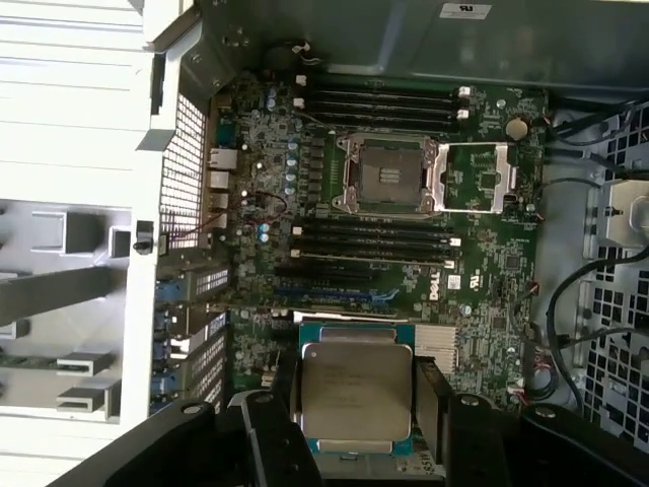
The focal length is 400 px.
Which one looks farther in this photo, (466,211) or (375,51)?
(466,211)

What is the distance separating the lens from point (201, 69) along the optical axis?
276 millimetres

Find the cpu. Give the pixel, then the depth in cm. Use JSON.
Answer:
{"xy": [356, 394], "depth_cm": 15.6}

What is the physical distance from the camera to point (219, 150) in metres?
0.343

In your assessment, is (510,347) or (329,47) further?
(510,347)

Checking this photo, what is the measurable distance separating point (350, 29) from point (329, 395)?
0.258 metres

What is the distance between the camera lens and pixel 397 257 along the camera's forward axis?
0.374 m

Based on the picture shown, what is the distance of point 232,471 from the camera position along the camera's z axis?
104 mm

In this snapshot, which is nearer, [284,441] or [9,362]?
[284,441]

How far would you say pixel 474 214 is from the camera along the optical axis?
37.3cm

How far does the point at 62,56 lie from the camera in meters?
0.396

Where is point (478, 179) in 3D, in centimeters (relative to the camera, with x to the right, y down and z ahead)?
(14.2, -6.4, 37.2)

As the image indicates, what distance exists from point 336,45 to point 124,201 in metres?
0.253

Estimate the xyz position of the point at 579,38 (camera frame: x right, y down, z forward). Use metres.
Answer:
(0.176, -0.146, 0.275)

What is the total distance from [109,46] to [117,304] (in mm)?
258

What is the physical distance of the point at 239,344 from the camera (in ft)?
1.247

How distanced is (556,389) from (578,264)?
122 millimetres

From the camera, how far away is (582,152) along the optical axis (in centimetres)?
38.5
